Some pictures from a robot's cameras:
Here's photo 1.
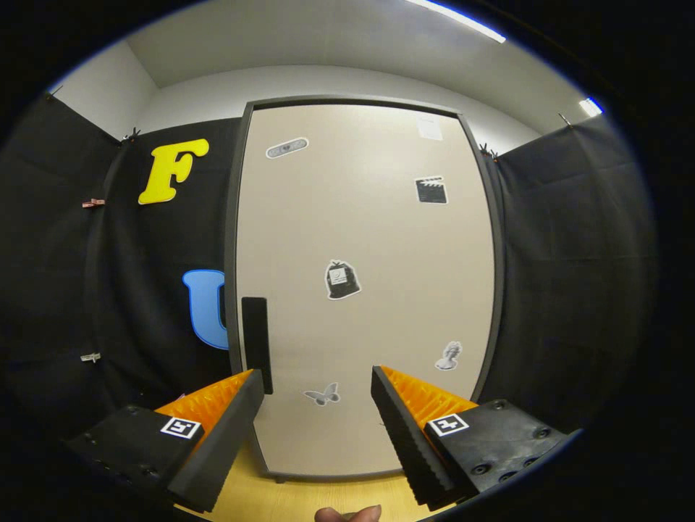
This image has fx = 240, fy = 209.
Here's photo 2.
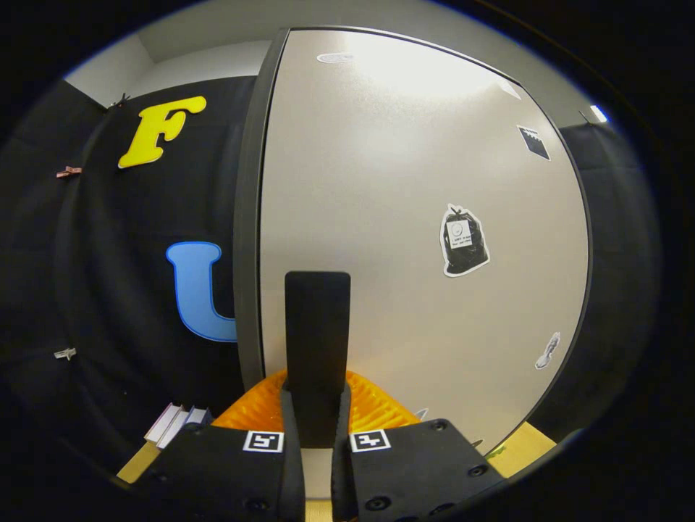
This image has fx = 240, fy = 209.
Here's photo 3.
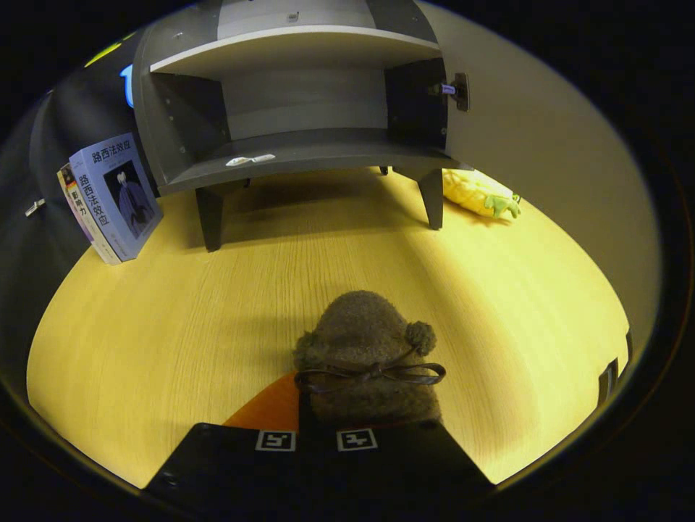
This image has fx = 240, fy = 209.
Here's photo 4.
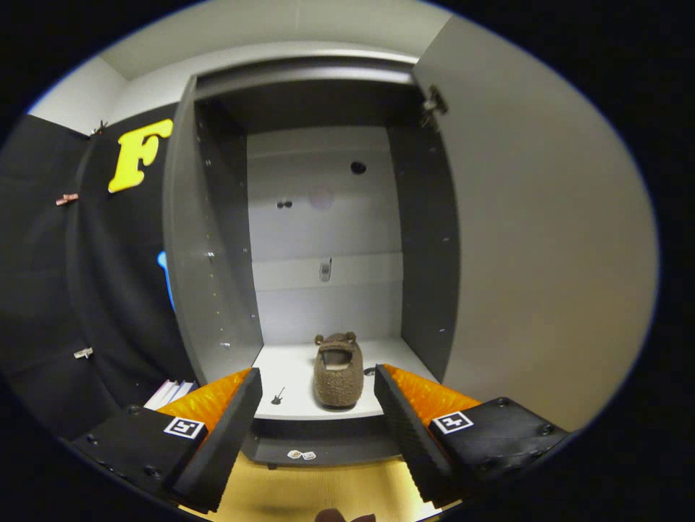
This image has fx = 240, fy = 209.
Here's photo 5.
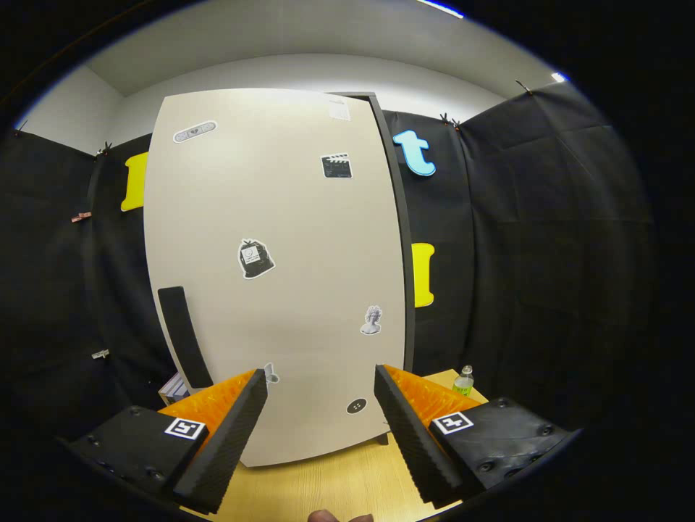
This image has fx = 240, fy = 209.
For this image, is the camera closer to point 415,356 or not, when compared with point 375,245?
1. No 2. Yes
1
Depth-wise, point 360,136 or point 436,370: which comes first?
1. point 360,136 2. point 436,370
1
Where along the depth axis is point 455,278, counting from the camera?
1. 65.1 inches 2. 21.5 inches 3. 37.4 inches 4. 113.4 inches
3
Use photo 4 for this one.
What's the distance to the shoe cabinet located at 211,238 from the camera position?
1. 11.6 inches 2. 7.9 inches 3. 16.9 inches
1
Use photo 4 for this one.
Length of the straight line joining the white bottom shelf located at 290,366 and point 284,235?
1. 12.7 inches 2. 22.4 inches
1
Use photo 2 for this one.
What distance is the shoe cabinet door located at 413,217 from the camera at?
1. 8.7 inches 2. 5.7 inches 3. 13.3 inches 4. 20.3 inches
2
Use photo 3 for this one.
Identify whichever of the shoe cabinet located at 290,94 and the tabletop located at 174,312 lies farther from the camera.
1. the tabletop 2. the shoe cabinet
2
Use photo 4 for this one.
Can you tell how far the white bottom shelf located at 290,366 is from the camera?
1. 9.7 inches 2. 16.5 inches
2
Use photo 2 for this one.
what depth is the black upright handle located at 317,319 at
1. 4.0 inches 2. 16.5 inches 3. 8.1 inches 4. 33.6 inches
1
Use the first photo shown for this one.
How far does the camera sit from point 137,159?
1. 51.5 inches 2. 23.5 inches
2
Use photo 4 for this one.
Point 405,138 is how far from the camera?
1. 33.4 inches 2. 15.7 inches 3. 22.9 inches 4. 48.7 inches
2
